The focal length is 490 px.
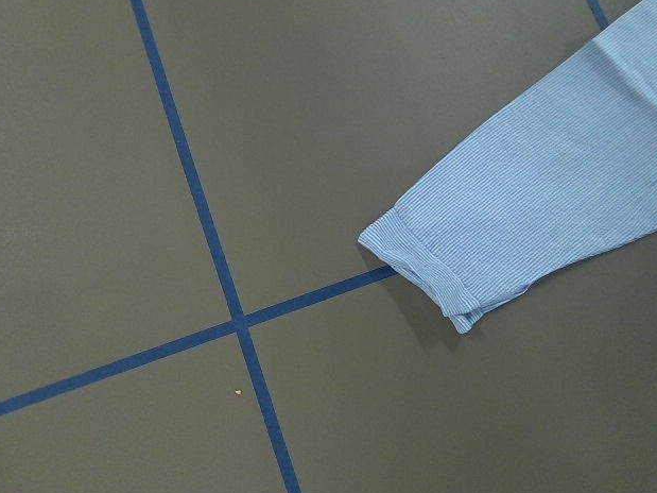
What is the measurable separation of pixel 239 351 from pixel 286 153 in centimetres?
16.8

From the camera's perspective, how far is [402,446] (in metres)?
0.38

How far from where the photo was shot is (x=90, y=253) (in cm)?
40.0

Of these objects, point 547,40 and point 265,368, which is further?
point 547,40

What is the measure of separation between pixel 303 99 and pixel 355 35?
7.7 cm

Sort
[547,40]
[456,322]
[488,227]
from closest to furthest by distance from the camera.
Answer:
1. [456,322]
2. [488,227]
3. [547,40]

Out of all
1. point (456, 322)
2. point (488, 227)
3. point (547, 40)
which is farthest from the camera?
point (547, 40)

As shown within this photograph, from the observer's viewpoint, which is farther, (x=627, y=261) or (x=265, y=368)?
(x=627, y=261)

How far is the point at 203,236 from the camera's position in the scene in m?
0.41

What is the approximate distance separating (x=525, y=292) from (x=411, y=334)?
102mm

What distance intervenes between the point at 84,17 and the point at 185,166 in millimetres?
168

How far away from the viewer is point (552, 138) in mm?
430

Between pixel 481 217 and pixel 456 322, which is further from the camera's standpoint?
pixel 481 217

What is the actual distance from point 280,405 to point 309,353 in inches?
1.78

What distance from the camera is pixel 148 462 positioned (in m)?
0.37

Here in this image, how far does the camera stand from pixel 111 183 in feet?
1.35

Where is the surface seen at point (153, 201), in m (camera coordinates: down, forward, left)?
(-0.037, 0.409, 0.145)

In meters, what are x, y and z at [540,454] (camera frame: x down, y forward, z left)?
(0.162, 0.384, -0.166)

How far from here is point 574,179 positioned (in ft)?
1.39

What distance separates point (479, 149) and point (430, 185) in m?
0.05

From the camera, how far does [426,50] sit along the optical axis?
17.42 inches

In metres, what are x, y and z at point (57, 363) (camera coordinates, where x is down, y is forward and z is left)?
(0.091, 0.384, 0.211)

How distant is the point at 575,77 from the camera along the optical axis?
0.44 metres
